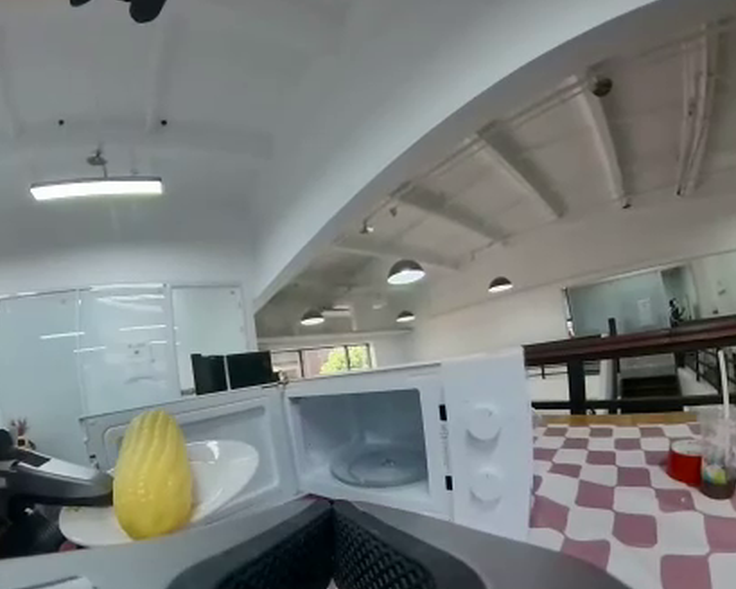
estimated depth of the surface at (x=271, y=403) = 47.2 cm.
the surface at (x=429, y=404) camera depth = 35.3 cm.
spatial distance the surface at (x=460, y=532) to the surface at (x=510, y=131) = 394.7 cm.
the surface at (x=219, y=255) z-depth = 334.2 cm.
farther item, the surface at (x=415, y=189) vs the surface at (x=327, y=545) = The surface at (x=415, y=189).
Euclidean distance the surface at (x=415, y=189) to the surface at (x=429, y=404) = 398.1 cm.
spatial distance the surface at (x=271, y=403) to the surface at (x=219, y=255) = 344.7 cm.
the surface at (x=510, y=131) depth value = 300.6 cm.
